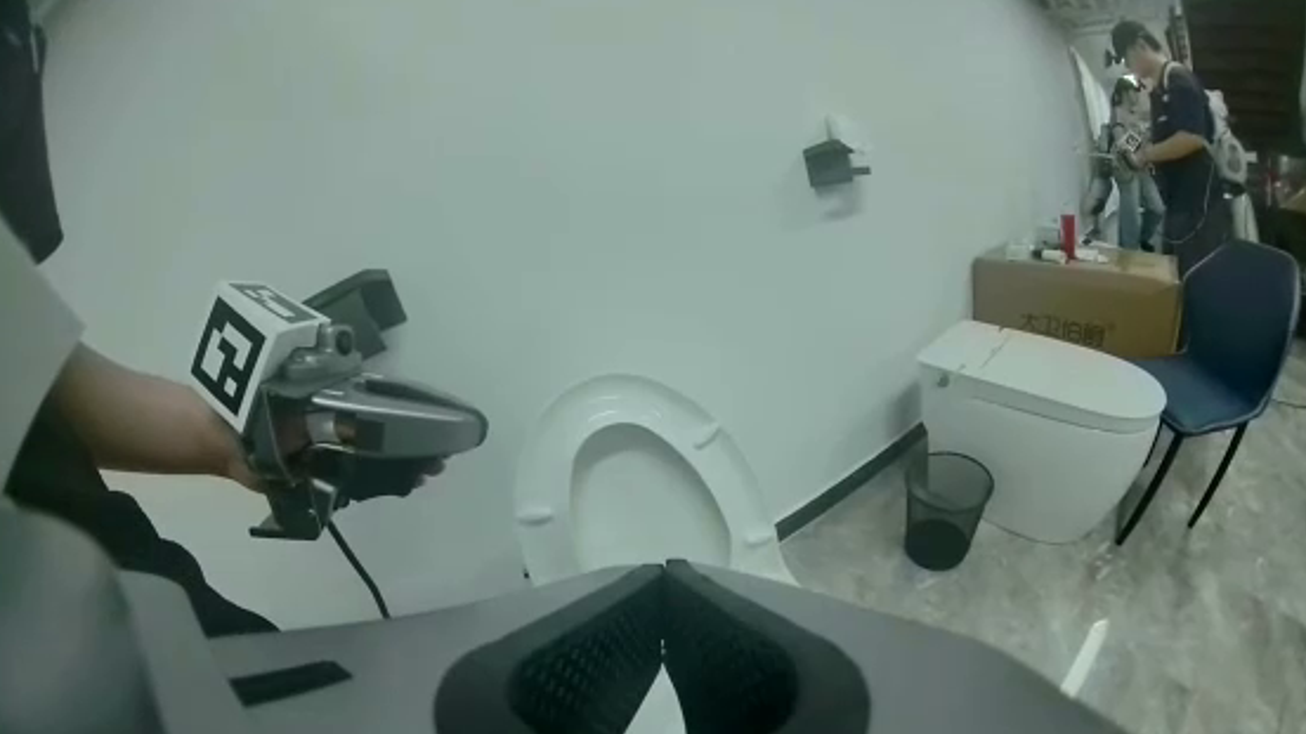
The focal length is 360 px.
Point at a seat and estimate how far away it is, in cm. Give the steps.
Position in the image: (624, 477)
Opposite edges: (515, 479), (754, 477)
Size in the image = √((754 − 515)² + (479 − 477)²) = 239 px
True size ≈ 35.0 cm
Distance = focal length × true size ÷ size in the image = 360 × 35.0 ÷ 239 = 52.7 cm
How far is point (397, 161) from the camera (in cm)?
48.6
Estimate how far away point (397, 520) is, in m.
0.637
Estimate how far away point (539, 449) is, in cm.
44.9
